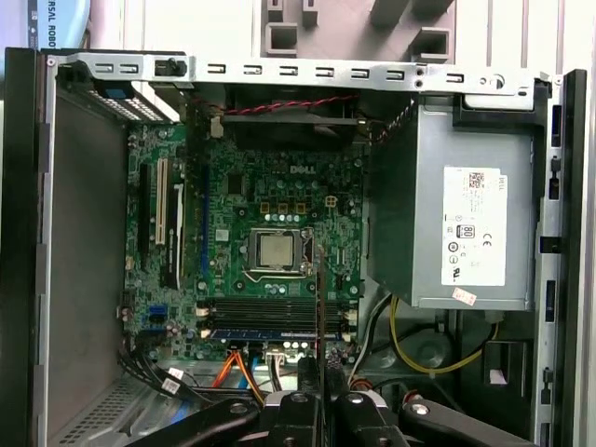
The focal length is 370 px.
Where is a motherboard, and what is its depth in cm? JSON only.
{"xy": [243, 233], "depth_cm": 38.0}
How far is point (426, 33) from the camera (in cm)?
35.5
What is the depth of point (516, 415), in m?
0.26
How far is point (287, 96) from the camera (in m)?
0.23
